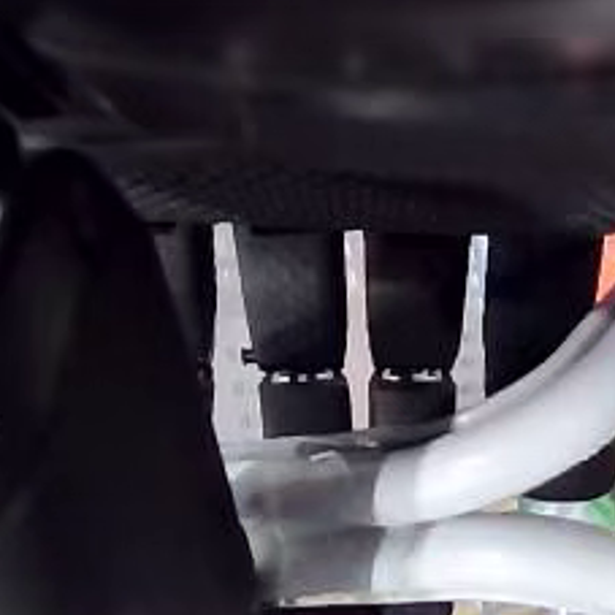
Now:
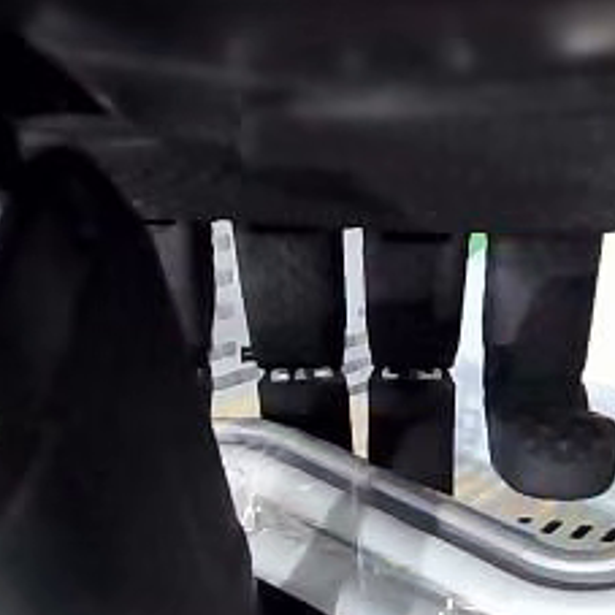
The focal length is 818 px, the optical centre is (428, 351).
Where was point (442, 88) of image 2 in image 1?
on the gripper
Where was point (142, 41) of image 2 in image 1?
on the gripper
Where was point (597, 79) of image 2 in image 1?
on the gripper
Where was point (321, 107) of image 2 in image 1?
on the gripper
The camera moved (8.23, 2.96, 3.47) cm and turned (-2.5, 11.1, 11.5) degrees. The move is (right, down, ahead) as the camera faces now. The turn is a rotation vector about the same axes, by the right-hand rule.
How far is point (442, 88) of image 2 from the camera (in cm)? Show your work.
Same point in image 1: it moves with the camera, so can't triangulate
Depth by eye ≈ 5.1 cm
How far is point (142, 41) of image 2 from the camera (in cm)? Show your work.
Same point in image 1: it moves with the camera, so can't triangulate
Depth by eye ≈ 4.6 cm
